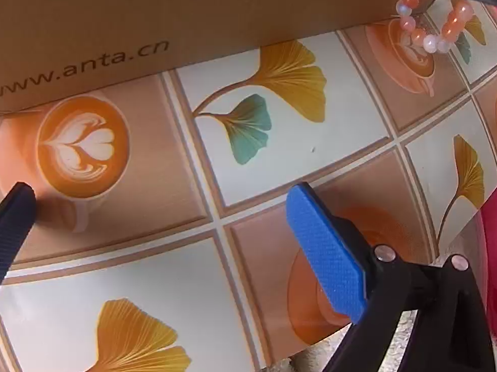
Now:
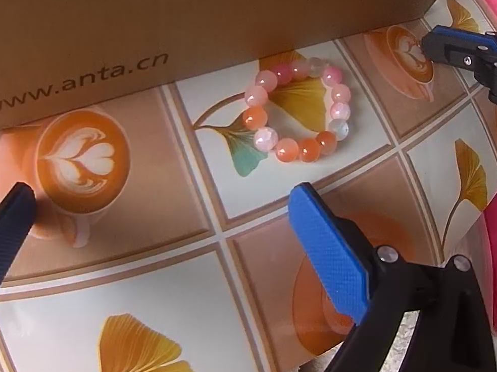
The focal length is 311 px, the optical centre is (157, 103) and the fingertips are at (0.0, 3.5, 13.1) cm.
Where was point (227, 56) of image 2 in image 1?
[228, 44]
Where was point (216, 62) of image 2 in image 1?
[217, 50]
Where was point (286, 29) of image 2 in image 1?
[288, 20]
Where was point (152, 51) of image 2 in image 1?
[153, 39]
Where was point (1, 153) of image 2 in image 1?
[2, 138]
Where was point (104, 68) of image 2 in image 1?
[105, 55]
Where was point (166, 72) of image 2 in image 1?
[167, 59]
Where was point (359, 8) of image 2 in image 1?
[362, 1]
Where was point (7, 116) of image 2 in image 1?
[9, 101]
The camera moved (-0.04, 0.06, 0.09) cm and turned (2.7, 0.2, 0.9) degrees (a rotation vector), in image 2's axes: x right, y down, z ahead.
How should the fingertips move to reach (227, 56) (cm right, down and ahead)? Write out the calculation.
In image 1: (228, 44)
Lens distortion: small
Corrected for the turn = (228, 44) rotated by (-2.7, -0.2, -0.9) degrees = (225, 58)
Disparity in x = 225 − 227 = -2 px, too small to triangulate
Depth by eye ≈ 13.1 cm
Right of the camera = (x − centre x) × depth / focal length = (227 − 157) × 13.1 / 311 = 2.9 cm
Down from the camera = (y − centre y) × depth / focal length = (56 − 103) × 13.1 / 311 = -2.0 cm
Offset = (right, down, depth) − fingertips = (2.9, -2.0, 13.1) − (0.0, 3.5, 13.1) = (2.9, -5.5, 0.0) cm
Between the fingers? no
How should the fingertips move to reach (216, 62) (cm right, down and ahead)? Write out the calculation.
In image 1: (217, 50)
Lens distortion: small
Corrected for the turn = (217, 50) rotated by (-2.7, -0.2, -0.9) degrees = (215, 64)
Disparity in y = 64 − 62 = 2 px, too small to triangulate
Depth by eye ≈ 13.3 cm
Right of the camera = (x − centre x) × depth / focal length = (216 − 157) × 13.3 / 311 = 2.5 cm
Down from the camera = (y − centre y) × depth / focal length = (62 − 103) × 13.3 / 311 = -1.8 cm
Offset = (right, down, depth) − fingertips = (2.5, -1.8, 13.3) − (0.0, 3.5, 13.1) = (2.5, -5.3, 0.2) cm
Between the fingers? no
